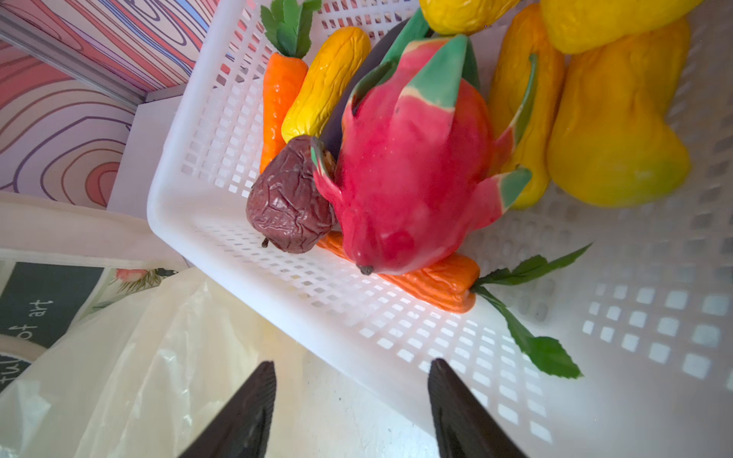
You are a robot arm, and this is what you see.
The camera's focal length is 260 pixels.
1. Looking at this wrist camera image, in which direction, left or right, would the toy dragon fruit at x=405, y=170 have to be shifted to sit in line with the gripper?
left
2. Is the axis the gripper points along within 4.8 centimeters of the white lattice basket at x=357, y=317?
Yes
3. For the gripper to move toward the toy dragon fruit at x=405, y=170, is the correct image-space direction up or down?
up
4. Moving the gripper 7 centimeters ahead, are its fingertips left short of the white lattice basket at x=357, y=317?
No
